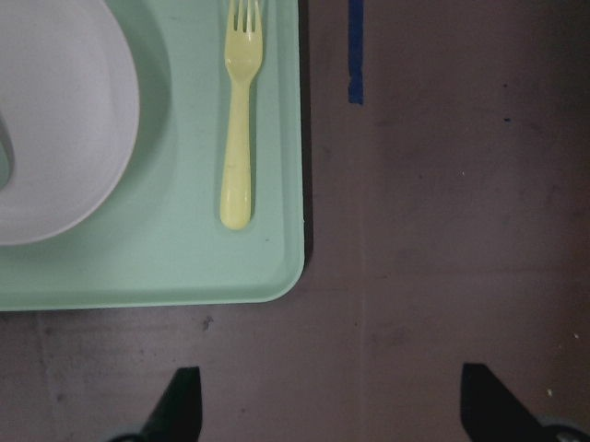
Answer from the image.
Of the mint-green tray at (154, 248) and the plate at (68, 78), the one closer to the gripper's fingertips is the mint-green tray.
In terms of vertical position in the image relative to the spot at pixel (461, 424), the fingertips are further up.
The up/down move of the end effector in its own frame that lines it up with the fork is 16.7 cm up.
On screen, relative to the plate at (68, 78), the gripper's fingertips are lower.
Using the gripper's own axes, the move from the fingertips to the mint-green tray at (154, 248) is 11.9 cm left, 2.2 cm up and 16.0 cm forward.
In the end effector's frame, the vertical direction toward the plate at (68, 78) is up.
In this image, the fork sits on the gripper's left.
